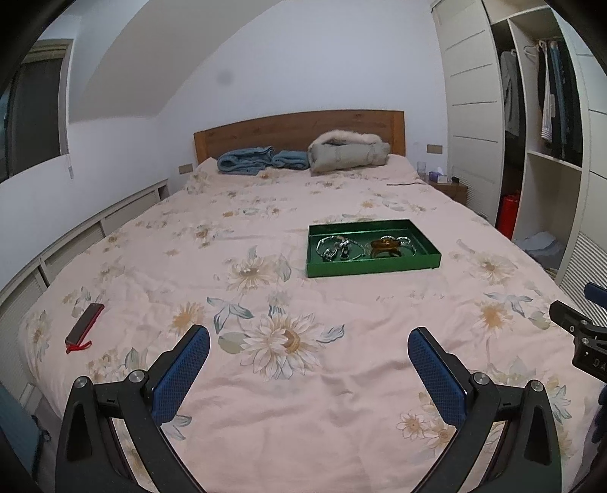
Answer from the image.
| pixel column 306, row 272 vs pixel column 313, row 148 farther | pixel column 313, row 148 |
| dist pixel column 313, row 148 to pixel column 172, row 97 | 5.2 feet |
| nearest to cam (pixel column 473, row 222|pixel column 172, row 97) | pixel column 473, row 222 |
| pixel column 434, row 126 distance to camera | 5.4 feet |
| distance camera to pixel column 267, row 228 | 2.5 feet |
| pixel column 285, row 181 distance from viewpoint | 4.7 feet |
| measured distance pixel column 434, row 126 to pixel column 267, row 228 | 6.2 feet |
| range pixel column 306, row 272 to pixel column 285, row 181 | 3.5 feet |
